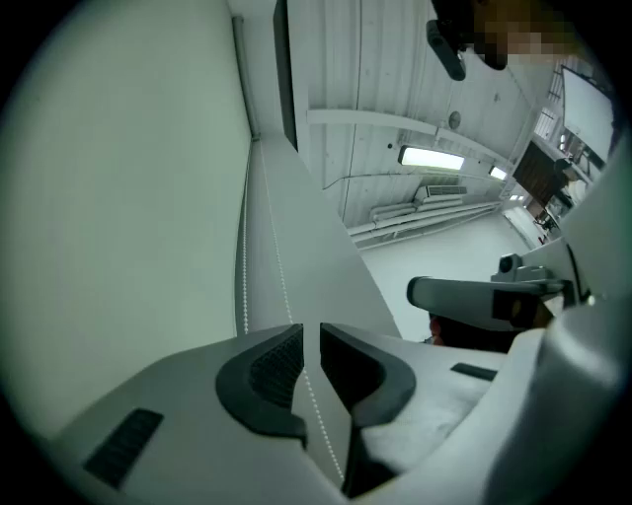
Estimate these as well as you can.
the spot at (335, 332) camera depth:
8.9 cm.
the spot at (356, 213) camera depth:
215.3 cm.
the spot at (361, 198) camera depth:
196.0 cm.
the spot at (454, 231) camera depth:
240.8 cm.
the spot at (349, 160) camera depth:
149.8 cm.
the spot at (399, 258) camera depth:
220.7 cm.
